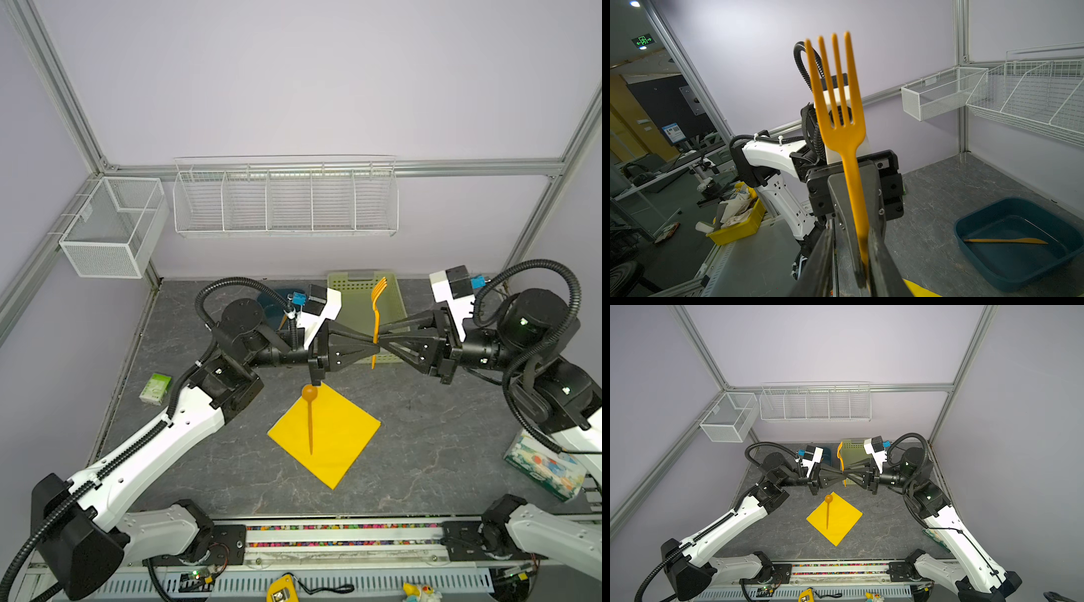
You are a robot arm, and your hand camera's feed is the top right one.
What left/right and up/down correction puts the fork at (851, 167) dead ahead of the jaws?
Right: 0.00 m, up: 0.04 m
